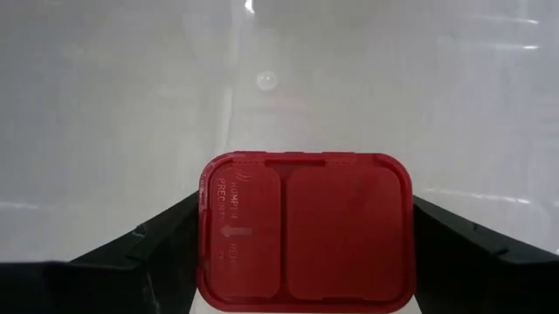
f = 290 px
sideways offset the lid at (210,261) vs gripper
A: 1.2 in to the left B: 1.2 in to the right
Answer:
A
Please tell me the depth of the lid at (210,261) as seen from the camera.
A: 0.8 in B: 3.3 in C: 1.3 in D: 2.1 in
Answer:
B
